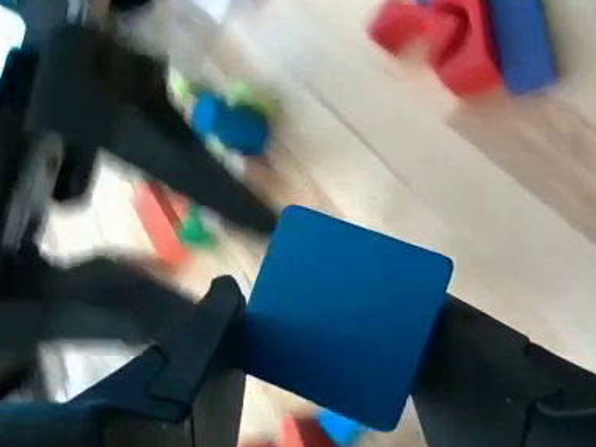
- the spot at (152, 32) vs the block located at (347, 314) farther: The spot at (152, 32).
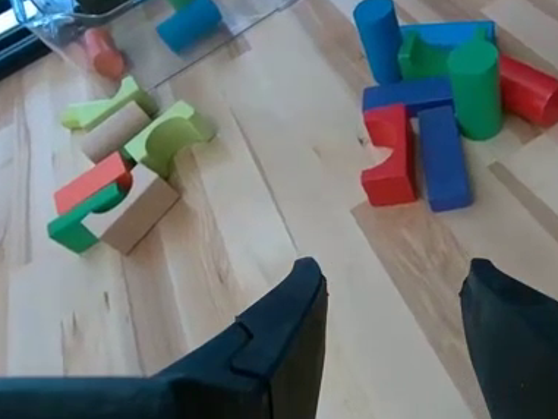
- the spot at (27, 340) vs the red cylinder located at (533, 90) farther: The spot at (27, 340).
